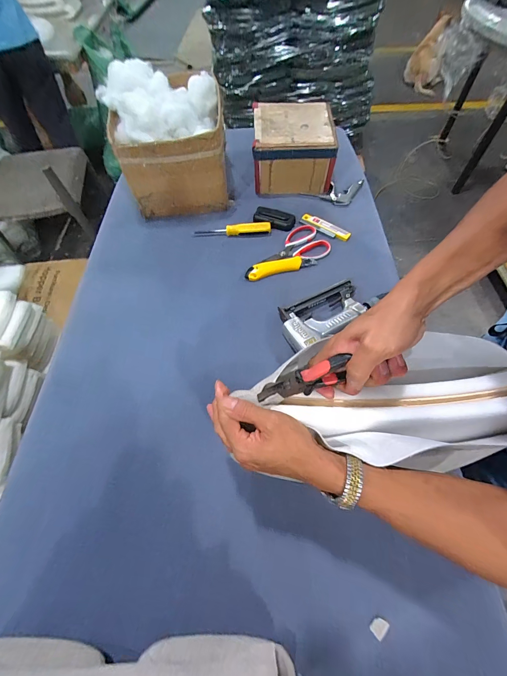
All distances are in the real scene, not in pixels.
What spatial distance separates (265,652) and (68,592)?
28.1cm

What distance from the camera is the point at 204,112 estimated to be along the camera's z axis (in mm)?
698

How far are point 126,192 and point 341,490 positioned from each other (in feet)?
2.584

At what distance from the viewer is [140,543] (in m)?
0.422

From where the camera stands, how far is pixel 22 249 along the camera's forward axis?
171.0 cm

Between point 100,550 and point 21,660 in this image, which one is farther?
point 100,550

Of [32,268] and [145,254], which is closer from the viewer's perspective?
[145,254]

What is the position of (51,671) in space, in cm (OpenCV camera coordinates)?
(-22.2, 36.5, 31.0)

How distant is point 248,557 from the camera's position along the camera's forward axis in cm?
41.3

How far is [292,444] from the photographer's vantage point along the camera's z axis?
0.290 meters

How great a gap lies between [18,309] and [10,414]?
1.212 feet

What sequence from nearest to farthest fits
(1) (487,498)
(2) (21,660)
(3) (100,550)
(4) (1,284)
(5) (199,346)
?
1. (1) (487,498)
2. (2) (21,660)
3. (3) (100,550)
4. (5) (199,346)
5. (4) (1,284)

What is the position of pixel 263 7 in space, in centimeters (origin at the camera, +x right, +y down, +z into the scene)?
(5.0, -172.8, 147.9)

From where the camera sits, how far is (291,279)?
26.42 inches

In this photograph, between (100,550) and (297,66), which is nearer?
(100,550)

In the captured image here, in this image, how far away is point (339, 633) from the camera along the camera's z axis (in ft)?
1.229

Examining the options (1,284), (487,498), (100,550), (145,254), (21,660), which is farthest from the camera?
(1,284)

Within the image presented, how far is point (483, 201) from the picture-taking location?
29.3 centimetres

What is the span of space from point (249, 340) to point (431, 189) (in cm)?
216.0

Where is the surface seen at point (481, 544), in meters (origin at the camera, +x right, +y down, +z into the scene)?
(0.199, 0.180, 0.247)

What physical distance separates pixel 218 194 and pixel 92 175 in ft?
5.651

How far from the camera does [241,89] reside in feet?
5.499

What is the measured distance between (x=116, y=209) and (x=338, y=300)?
60.7 cm
